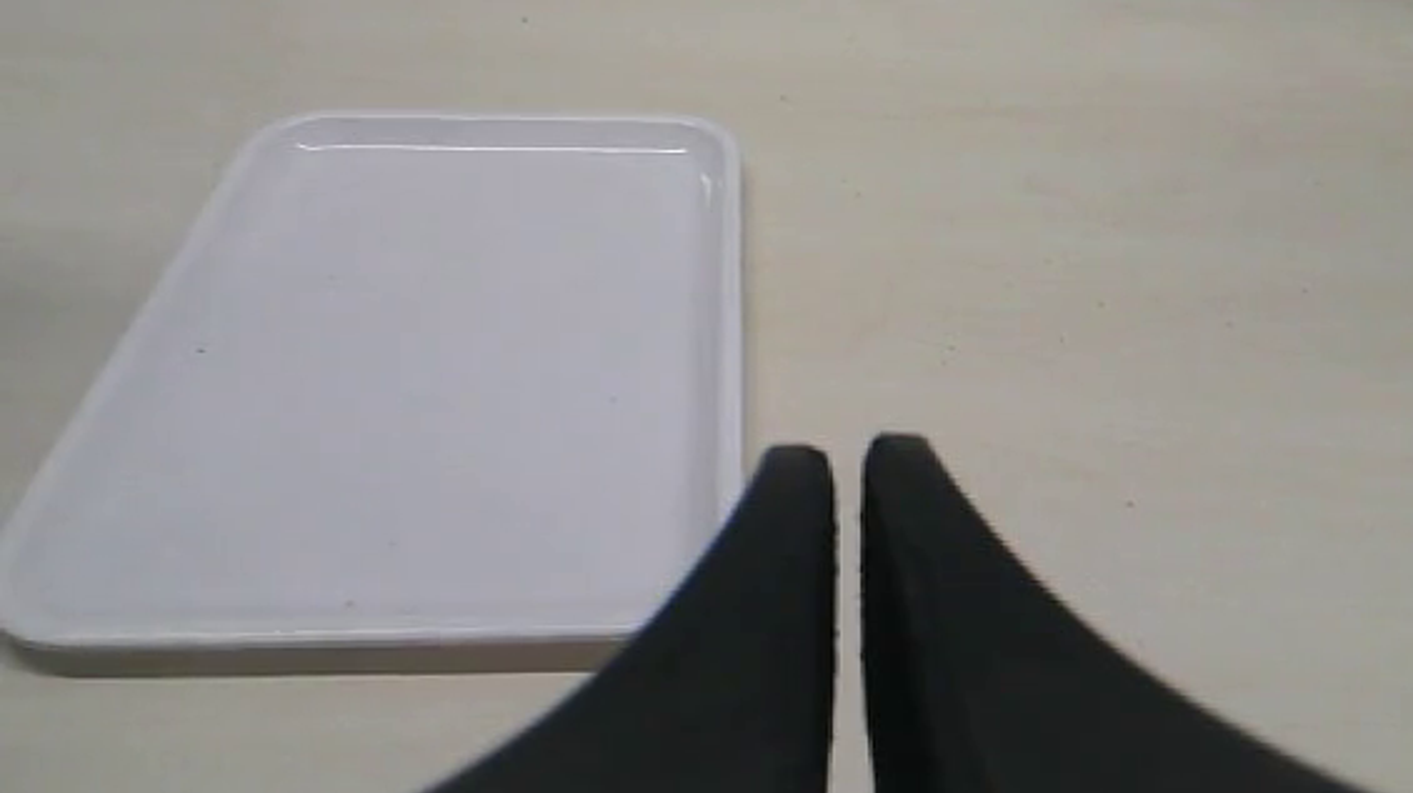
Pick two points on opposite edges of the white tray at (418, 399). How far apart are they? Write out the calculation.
True span ≈ 19.3 cm
Edges: (95, 384), (738, 375)
Span in pixels = √((738 − 95)² + (384 − 375)²) = 643 px
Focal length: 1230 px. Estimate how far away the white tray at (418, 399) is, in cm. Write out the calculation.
Distance = focal length × true span / span in pixels = 1230 × 19.3 / 643 = 36.9 cm
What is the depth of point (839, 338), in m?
0.417
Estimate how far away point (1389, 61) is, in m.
0.611
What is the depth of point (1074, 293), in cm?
44.4
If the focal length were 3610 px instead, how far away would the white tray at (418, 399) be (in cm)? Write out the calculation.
Distance = focal length × true span / span in pixels = 3610 × 19.3 / 643 = 108.4 cm
